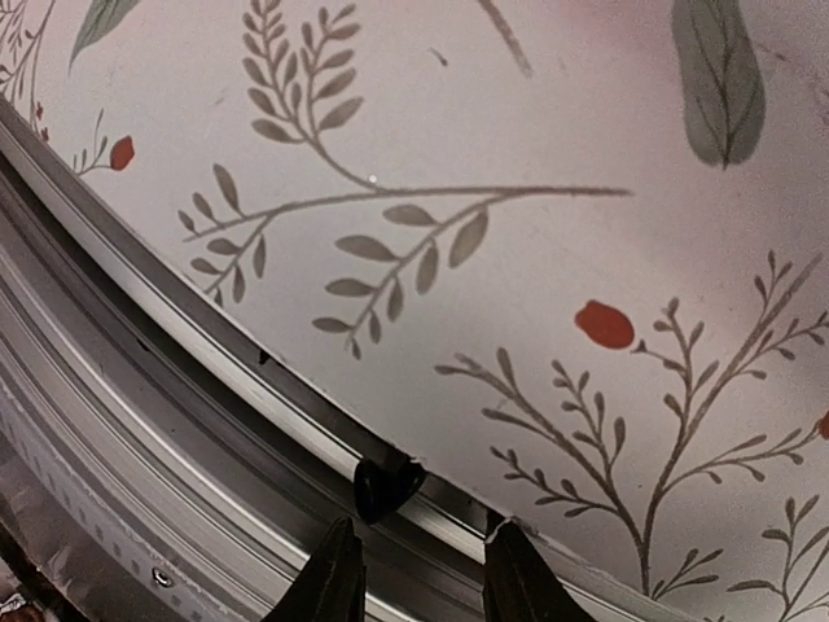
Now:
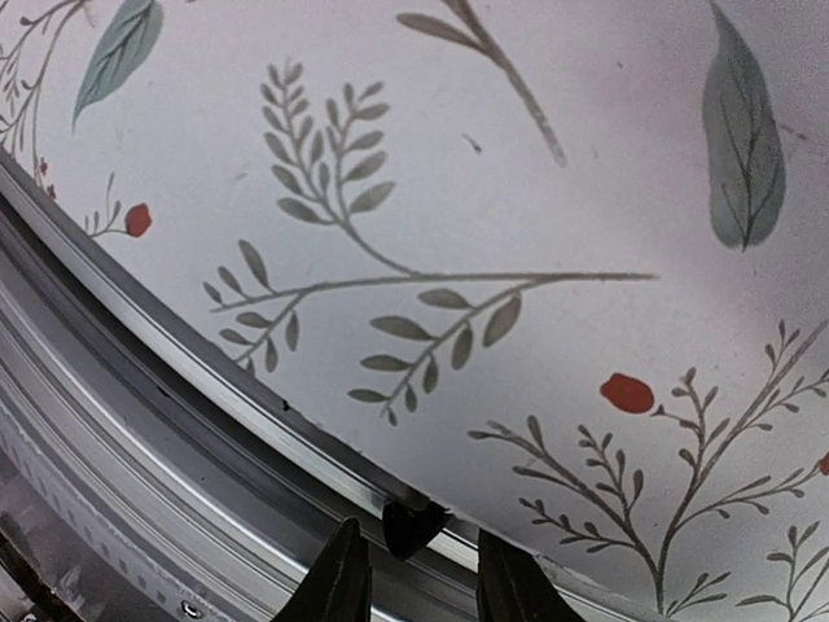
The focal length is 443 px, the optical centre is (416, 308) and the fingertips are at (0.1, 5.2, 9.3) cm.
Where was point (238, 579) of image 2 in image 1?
[209, 545]
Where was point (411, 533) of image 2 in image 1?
[383, 496]
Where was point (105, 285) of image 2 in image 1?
[88, 230]
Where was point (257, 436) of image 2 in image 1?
[233, 391]
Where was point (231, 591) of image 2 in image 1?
[200, 558]
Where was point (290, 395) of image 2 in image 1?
[256, 329]
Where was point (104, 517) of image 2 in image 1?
[79, 477]
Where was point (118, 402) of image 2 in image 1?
[96, 351]
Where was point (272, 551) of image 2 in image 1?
[241, 511]
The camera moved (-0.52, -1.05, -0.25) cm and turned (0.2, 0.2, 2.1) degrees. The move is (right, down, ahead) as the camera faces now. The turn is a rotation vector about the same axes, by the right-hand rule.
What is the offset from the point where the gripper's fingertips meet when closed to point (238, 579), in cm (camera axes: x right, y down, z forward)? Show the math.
In image 1: (209, 545)
Lens distortion: too large to triangulate
Depth by eye ≈ 11.0 cm
Right of the camera ≈ -5.4 cm
Down from the camera ≈ 8.3 cm
Offset = (right, down, depth) - fingertips = (-5.4, 8.3, 11.0) - (0.1, 5.2, 9.3) = (-5.5, 3.1, 1.7) cm
Between the fingers? no
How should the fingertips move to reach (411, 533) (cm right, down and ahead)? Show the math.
In image 1: (383, 496)
Lens distortion: too large to triangulate
Depth by eye ≈ 9.6 cm
Right of the camera ≈ -0.1 cm
Down from the camera ≈ 5.3 cm
Offset = (right, down, depth) - fingertips = (-0.1, 5.3, 9.6) - (0.1, 5.2, 9.3) = (-0.2, 0.1, 0.3) cm
Between the fingers? yes
